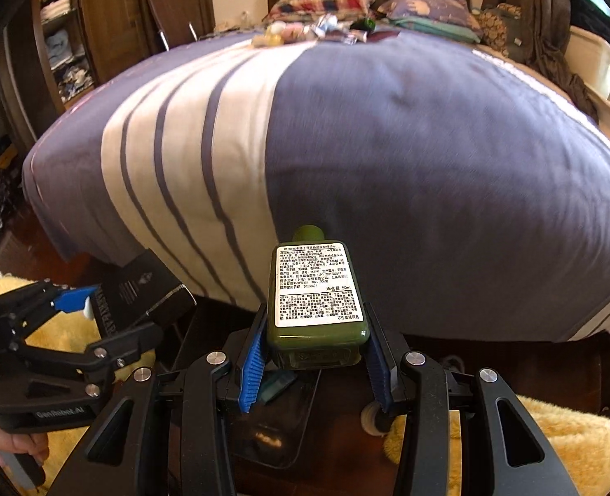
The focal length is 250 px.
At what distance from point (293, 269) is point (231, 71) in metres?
0.174

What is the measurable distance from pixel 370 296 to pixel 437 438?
181 mm

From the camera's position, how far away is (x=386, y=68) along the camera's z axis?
0.147m

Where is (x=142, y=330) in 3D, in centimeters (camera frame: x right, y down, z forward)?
(-9.5, 4.8, 12.0)

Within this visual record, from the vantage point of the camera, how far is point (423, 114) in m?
0.128

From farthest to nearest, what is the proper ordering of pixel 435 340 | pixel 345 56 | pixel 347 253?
pixel 435 340, pixel 345 56, pixel 347 253

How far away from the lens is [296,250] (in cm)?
12.4

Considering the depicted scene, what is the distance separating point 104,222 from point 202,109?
8.52 inches

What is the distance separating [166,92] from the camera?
174mm

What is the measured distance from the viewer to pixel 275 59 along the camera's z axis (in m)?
0.171

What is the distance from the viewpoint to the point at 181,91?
166 mm

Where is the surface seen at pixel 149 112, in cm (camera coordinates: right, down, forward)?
(-13.7, -11.8, 16.8)

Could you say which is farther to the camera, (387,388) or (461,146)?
(461,146)

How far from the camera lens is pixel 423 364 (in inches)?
2.61

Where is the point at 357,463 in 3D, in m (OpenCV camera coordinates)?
(0.099, 0.424, 0.359)

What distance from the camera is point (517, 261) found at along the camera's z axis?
0.141m

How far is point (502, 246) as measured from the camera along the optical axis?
13.8 centimetres

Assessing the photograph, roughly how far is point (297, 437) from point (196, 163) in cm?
46.3

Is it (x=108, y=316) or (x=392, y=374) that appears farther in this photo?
(x=108, y=316)

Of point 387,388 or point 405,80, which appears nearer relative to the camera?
point 387,388

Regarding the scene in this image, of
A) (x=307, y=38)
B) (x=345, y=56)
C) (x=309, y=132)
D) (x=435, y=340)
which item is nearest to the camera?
(x=309, y=132)

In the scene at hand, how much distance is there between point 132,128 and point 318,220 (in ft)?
0.629

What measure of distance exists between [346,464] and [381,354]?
1.592 feet
